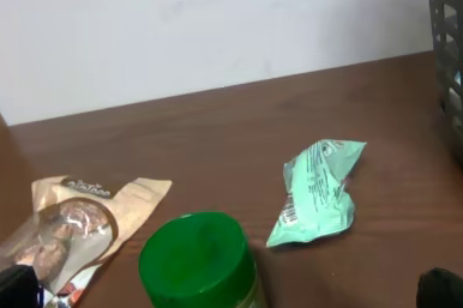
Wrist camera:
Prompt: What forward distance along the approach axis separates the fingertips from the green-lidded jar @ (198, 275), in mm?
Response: Along the tool axis, the green-lidded jar @ (198, 275) sits beyond the tool tip by 91mm.

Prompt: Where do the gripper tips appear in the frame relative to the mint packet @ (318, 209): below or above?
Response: In the frame, the gripper tips are below the mint packet @ (318, 209).

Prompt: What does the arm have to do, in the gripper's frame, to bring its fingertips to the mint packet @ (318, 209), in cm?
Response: The hand-frame displacement from the fingertips to the mint packet @ (318, 209) is 6.9cm to the right, 9.6cm down and 17.3cm forward.

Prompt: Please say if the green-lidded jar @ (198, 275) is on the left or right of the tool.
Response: To grasp the green-lidded jar @ (198, 275), the jaws have to slide left.

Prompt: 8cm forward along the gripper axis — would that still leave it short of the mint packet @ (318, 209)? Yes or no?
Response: yes

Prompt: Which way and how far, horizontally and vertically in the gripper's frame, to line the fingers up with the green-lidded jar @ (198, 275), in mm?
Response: The alignment correction needed for the green-lidded jar @ (198, 275) in the end effector's frame is 15mm to the left and 83mm down.

